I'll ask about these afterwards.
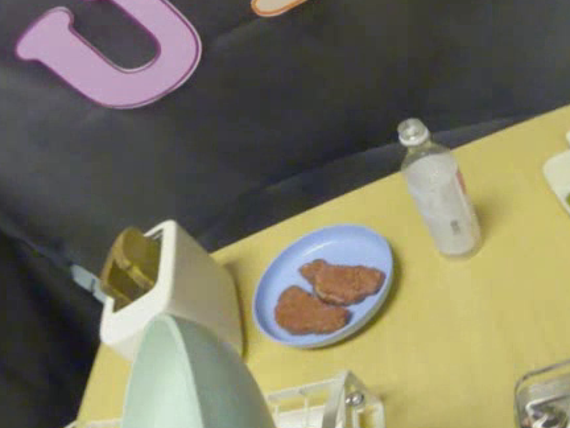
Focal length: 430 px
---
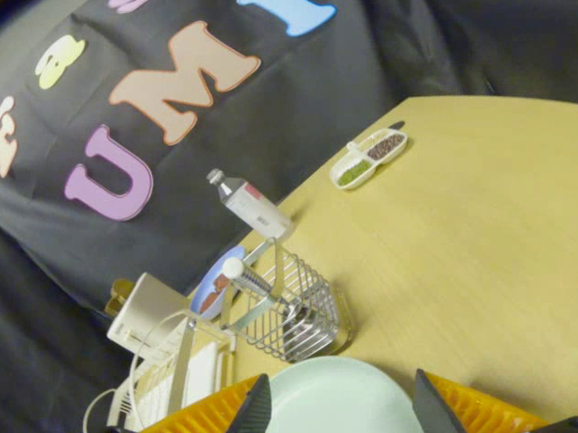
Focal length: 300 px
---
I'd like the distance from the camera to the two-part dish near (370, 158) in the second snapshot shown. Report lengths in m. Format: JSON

{"result_m": 0.519}

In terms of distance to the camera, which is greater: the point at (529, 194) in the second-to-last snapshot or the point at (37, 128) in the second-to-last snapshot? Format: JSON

{"result": "point at (37, 128) in the second-to-last snapshot"}

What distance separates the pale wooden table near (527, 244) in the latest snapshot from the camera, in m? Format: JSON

{"result_m": 0.174}

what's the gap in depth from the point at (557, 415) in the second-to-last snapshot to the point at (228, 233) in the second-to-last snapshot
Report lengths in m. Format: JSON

{"result_m": 0.748}

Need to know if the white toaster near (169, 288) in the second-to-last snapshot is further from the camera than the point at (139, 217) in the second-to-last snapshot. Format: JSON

{"result": false}

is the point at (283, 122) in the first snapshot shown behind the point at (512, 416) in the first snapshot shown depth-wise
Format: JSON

{"result": true}

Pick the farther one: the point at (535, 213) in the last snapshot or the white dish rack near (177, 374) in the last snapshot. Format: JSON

{"result": "white dish rack near (177, 374) in the last snapshot"}

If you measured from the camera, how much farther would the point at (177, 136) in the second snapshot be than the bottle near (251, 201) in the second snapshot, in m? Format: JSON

{"result_m": 0.318}

